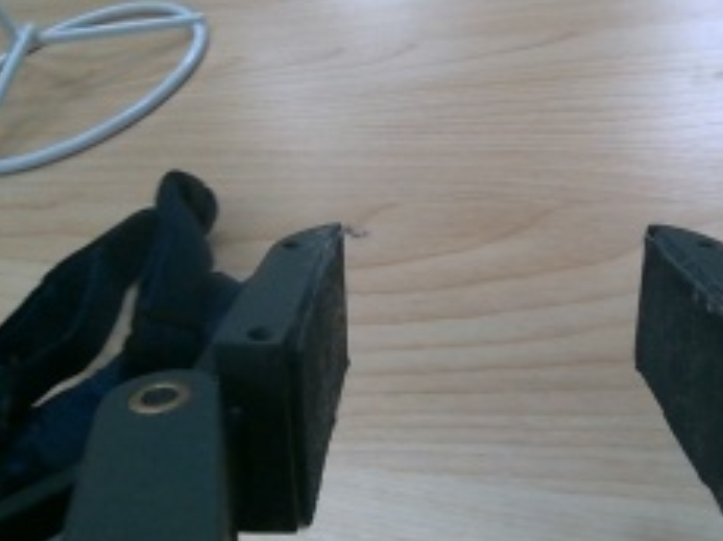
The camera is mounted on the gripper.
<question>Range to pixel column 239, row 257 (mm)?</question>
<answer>218 millimeters</answer>
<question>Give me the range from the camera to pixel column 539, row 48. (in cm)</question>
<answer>24.9 centimeters</answer>
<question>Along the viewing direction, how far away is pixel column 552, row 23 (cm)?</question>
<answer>25.8 centimeters</answer>
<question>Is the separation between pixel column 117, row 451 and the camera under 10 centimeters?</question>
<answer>yes</answer>
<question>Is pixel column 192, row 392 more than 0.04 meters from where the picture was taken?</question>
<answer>yes</answer>
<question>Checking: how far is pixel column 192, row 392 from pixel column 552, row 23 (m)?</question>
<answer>0.236 meters</answer>
